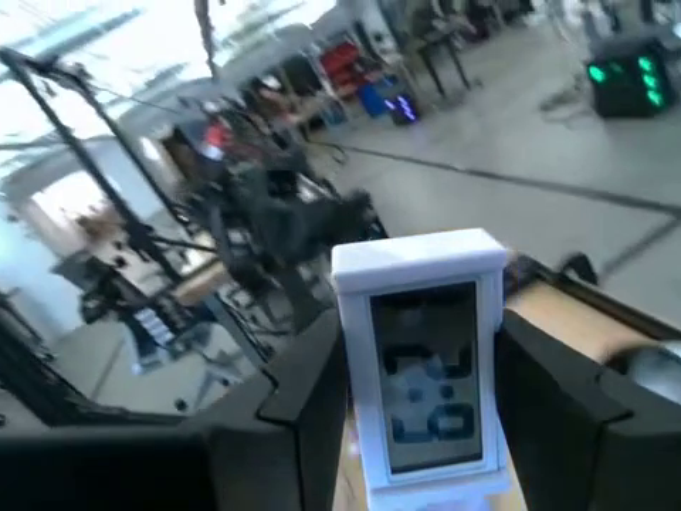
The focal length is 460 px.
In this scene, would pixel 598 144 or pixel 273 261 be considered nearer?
pixel 273 261

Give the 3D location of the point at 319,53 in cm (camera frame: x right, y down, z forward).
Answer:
(-22.9, -235.3, 537.2)

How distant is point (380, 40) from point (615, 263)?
4405mm

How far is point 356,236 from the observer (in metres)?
0.49

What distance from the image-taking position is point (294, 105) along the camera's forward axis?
215.48 inches

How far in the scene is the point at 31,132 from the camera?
4382 mm

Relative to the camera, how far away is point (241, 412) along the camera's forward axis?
0.06m

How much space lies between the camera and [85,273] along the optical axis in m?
2.03

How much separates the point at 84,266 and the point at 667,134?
328.6 centimetres

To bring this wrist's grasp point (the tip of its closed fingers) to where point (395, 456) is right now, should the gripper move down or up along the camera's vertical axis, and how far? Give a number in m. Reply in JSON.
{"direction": "down", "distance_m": 0.028}

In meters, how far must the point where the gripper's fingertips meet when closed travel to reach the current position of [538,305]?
0.69

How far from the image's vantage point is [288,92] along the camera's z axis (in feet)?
17.74

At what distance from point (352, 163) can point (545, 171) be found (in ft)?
8.67

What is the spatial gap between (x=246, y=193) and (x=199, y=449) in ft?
1.60

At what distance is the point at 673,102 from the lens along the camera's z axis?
295.2cm

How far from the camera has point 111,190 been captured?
2.13 meters

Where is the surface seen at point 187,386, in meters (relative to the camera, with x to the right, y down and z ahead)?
(-0.946, 0.820, 2.967)

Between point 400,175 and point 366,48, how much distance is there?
186.1 centimetres

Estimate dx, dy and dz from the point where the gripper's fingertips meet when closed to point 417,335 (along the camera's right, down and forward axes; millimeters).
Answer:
(-3, -1, -11)

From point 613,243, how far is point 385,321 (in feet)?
7.88

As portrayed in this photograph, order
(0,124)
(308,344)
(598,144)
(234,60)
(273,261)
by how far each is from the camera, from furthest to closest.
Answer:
(234,60), (0,124), (598,144), (273,261), (308,344)

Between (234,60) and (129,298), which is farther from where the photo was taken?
(234,60)

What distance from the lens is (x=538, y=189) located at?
9.726 ft

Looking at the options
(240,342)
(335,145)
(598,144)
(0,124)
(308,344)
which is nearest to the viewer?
(308,344)

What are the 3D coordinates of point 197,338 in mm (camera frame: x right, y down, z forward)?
(-715, 420, 2399)

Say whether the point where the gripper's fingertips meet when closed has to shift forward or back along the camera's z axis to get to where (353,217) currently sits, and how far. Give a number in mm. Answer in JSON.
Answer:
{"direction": "forward", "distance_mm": 361}

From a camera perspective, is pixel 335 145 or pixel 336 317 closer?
pixel 336 317
